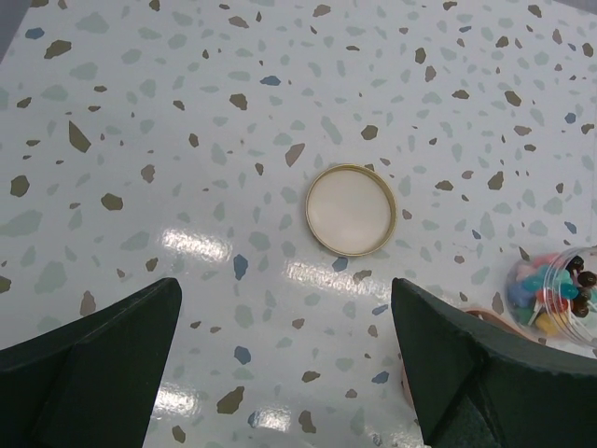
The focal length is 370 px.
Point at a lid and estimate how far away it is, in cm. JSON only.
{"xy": [352, 210], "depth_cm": 33.9}
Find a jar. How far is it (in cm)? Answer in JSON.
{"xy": [555, 294], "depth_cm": 30.7}
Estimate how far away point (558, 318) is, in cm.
30.7
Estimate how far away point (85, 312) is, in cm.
29.0
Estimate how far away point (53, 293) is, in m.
0.290
